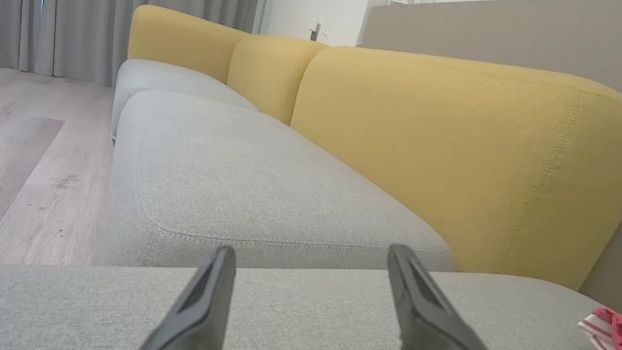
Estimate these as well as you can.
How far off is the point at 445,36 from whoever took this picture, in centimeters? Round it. 136 centimeters
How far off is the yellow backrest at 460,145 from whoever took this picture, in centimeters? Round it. 80 centimeters
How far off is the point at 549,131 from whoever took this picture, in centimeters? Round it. 66 centimeters
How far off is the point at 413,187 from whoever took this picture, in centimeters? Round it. 89 centimeters
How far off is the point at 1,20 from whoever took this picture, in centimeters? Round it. 274 centimeters
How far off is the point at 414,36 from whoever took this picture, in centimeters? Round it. 152 centimeters
